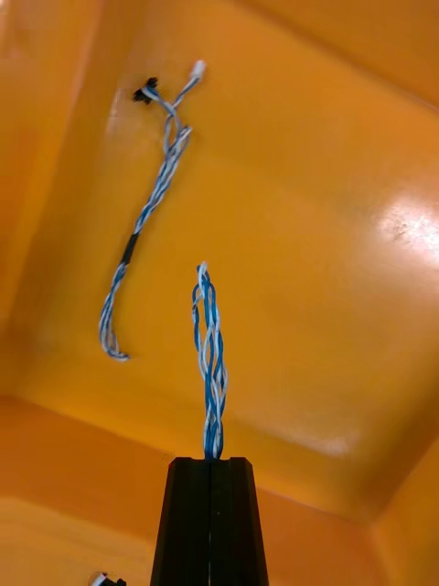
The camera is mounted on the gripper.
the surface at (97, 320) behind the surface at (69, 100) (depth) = 3.6 centimetres
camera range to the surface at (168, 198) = 20.4 centimetres
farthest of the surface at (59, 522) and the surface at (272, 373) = the surface at (272, 373)
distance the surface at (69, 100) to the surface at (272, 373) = 19.8 centimetres
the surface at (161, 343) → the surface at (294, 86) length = 16.5 centimetres
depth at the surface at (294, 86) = 18.8 centimetres
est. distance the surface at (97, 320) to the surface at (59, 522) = 11.2 centimetres
